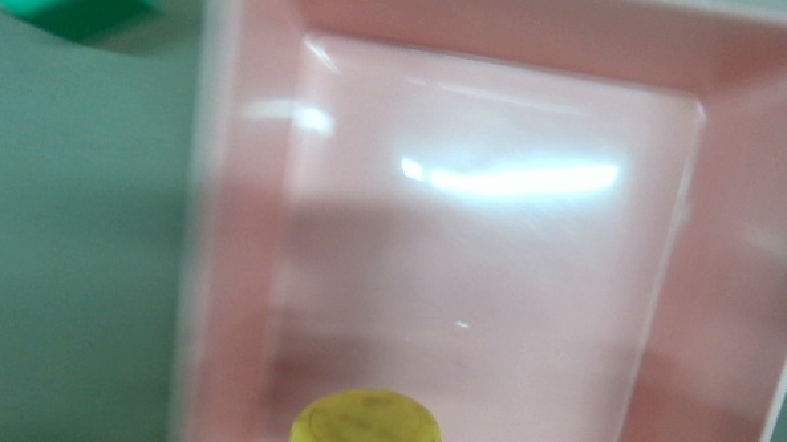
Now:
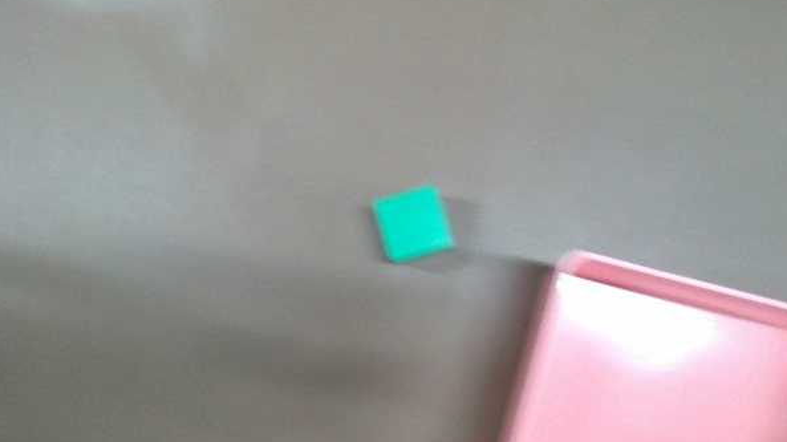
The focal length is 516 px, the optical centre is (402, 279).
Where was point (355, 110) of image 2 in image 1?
out of view
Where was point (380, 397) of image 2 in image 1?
[80, 252]
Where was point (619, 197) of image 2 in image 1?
out of view
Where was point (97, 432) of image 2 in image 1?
out of view
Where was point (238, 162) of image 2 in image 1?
out of view
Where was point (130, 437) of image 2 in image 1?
out of view
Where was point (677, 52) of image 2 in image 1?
out of view
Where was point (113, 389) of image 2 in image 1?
out of view
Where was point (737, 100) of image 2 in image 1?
out of view
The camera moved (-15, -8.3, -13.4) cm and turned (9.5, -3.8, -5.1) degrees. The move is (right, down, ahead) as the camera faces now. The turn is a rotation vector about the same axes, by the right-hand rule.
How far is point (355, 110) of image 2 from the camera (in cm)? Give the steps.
In image 1: out of view, so can't triangulate
Estimated depth ≈ 44.7 cm
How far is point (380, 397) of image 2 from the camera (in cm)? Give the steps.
In image 1: (80, 252)
Lens distortion: small
Corrected for the turn = (80, 252) rotated by (-9.5, 3.8, 5.1) degrees = (125, 311)
Parallax in x = 125 - 380 = -255 px
Pixels from centre = 125 - 402 = -277 px
Depth = (focal length * move right - pixels from centre * move ahead) / parallax = (516 * (-15) - (-277) * (-13.4)) / (-255) = (-7740 - 3711.8) / (-255) = -11451.8 / (-255) = 44.9 cm
